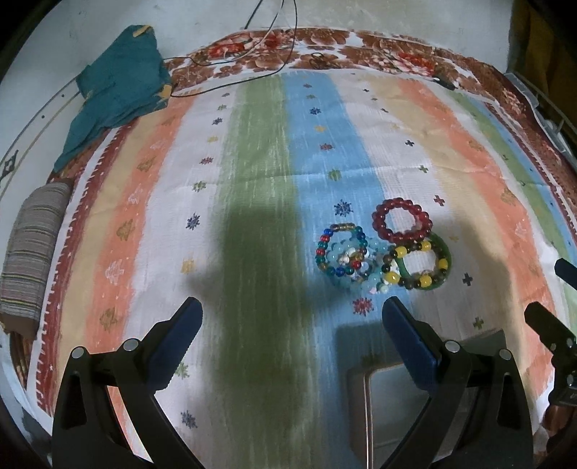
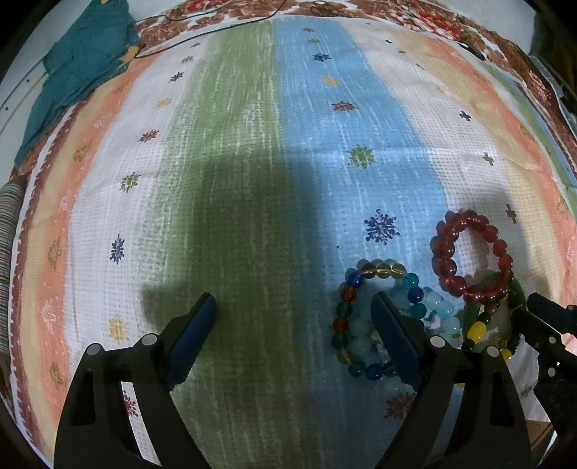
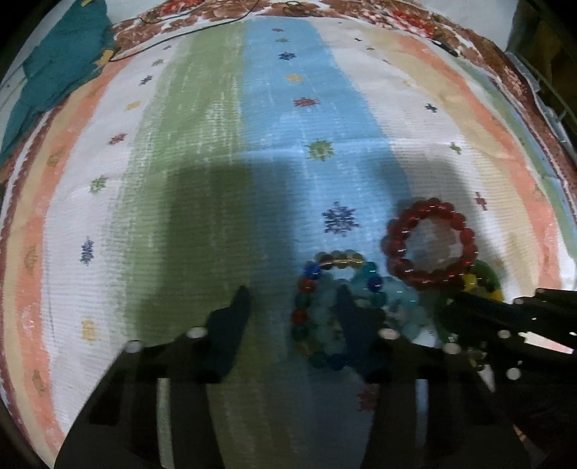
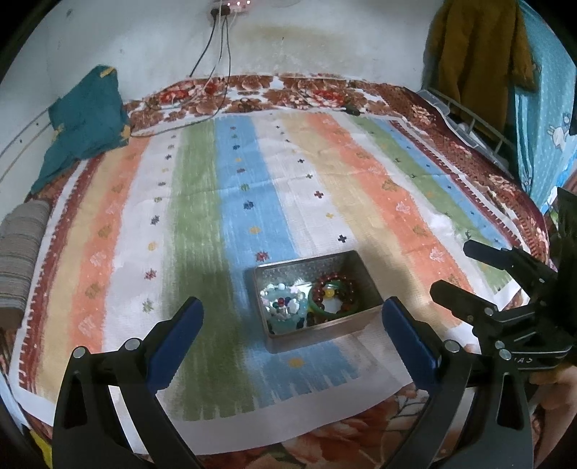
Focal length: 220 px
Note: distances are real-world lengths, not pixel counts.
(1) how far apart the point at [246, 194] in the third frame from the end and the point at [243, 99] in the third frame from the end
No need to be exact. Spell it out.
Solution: One hundred nine millimetres.
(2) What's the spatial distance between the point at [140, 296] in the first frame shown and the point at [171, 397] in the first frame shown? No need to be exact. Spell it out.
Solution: One hundred twenty-five millimetres.
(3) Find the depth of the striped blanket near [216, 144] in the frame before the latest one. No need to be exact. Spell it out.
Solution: One hundred fifty-three millimetres.
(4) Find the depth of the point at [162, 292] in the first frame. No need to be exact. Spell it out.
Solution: Two hundred nineteen millimetres.
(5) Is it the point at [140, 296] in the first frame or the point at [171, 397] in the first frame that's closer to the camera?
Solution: The point at [171, 397] in the first frame.
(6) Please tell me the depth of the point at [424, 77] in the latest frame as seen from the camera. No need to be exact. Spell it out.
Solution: Nine hundred thirty-six millimetres.
